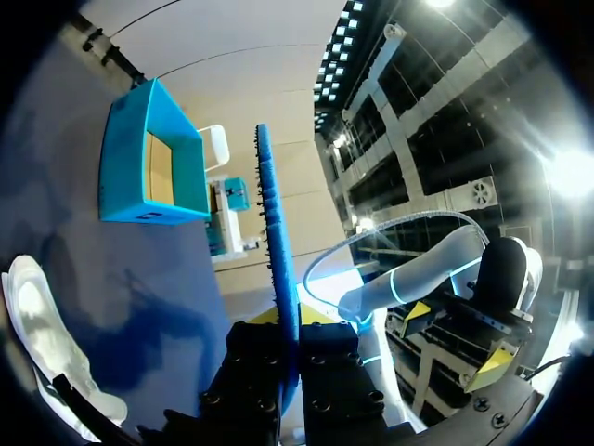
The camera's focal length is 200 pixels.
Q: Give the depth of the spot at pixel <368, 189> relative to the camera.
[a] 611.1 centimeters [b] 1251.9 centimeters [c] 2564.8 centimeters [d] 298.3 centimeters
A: a
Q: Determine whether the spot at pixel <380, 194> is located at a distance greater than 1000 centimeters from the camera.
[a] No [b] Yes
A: a
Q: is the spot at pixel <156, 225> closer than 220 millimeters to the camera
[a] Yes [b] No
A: b
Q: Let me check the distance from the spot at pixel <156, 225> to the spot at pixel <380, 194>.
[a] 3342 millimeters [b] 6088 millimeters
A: b
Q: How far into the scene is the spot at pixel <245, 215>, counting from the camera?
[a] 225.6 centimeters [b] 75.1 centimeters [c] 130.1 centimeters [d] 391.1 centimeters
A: a
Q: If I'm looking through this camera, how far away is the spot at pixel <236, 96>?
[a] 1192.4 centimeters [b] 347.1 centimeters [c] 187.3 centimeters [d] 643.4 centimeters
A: c
